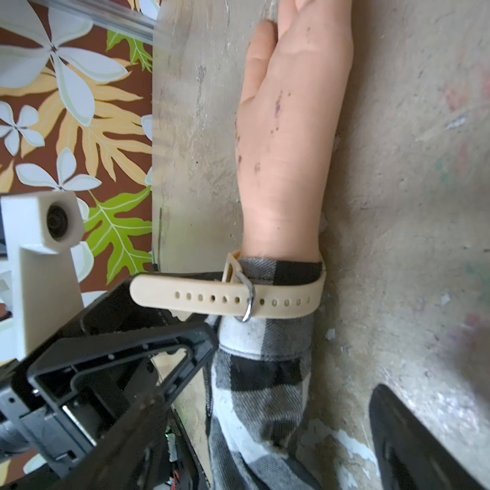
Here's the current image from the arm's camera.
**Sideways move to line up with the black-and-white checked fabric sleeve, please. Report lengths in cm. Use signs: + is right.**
-0.3

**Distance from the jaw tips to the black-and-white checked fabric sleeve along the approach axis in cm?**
2.5

